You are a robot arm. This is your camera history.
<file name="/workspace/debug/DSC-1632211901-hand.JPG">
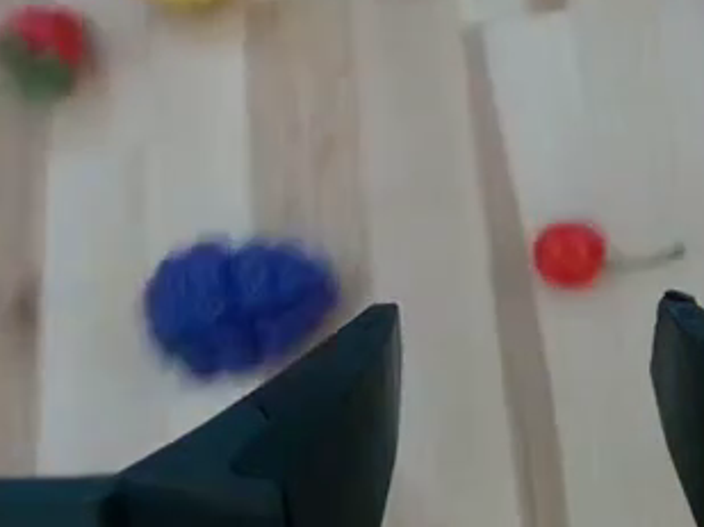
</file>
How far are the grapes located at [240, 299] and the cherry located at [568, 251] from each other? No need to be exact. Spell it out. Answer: four inches
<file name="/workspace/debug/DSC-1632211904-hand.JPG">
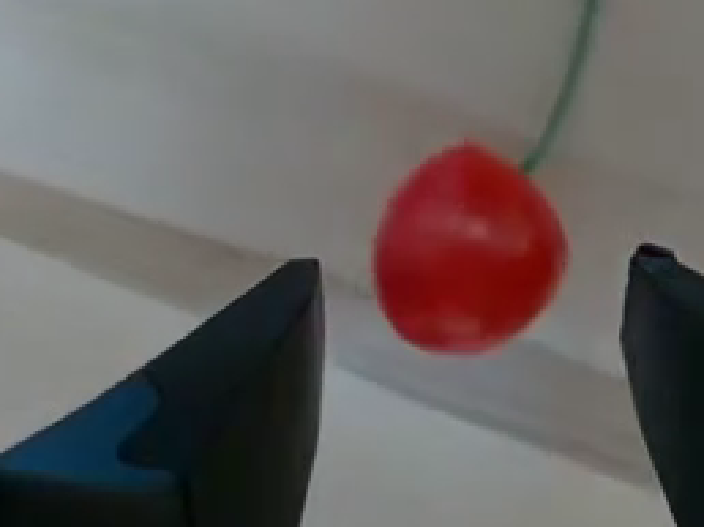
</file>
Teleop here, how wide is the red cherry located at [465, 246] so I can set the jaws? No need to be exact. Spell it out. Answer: one inch
